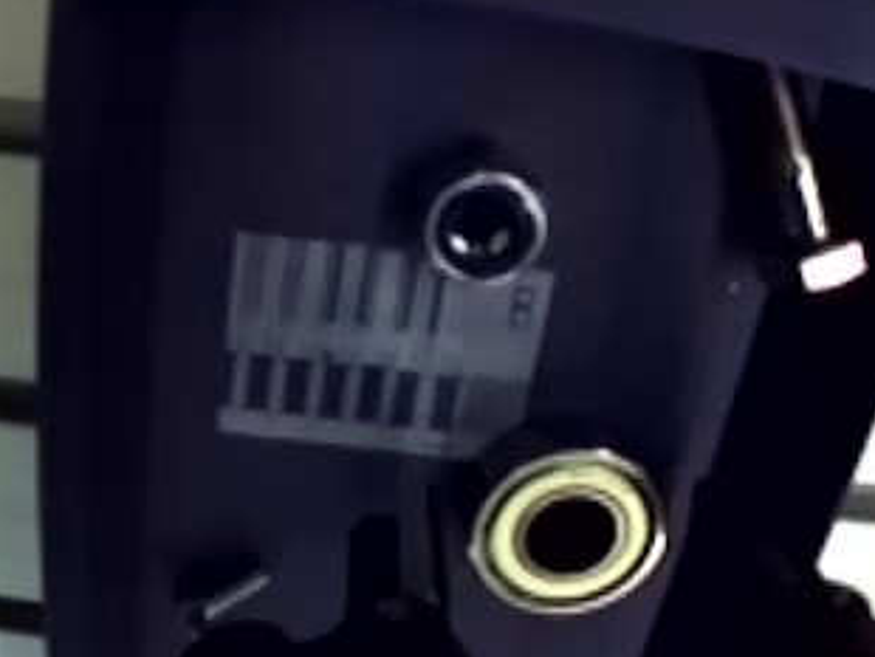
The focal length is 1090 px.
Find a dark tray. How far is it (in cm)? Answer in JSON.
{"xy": [151, 215], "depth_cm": 16.1}
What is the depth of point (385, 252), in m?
0.166
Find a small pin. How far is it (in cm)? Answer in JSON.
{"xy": [803, 181], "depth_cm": 15.0}
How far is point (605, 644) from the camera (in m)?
0.208
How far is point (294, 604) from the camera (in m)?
0.200
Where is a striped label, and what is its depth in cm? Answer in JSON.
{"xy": [376, 328], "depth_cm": 17.2}
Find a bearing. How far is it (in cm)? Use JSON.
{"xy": [571, 531], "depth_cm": 18.1}
